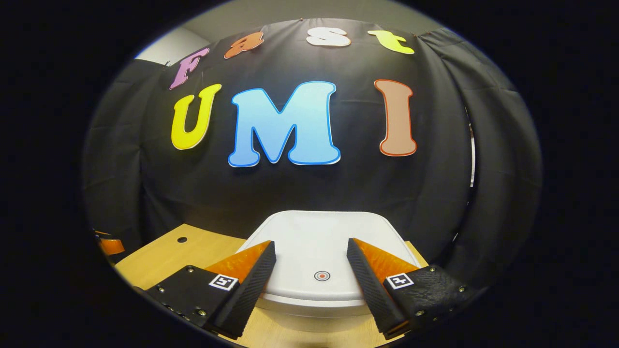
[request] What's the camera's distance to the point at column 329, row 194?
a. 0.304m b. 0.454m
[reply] b
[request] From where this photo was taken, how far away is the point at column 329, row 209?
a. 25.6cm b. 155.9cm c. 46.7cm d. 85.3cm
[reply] c
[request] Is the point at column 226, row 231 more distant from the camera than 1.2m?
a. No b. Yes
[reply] a
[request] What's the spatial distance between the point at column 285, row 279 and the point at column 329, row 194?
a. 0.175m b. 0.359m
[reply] b
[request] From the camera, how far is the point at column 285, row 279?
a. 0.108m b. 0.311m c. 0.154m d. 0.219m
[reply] a
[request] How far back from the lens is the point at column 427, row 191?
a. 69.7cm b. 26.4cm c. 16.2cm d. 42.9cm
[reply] d
